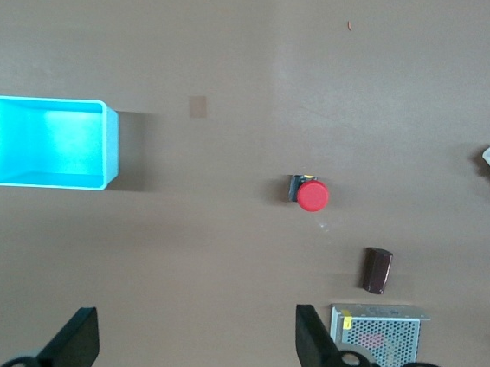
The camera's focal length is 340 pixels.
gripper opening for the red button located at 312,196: 1.5 in
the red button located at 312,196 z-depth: 15.7 in
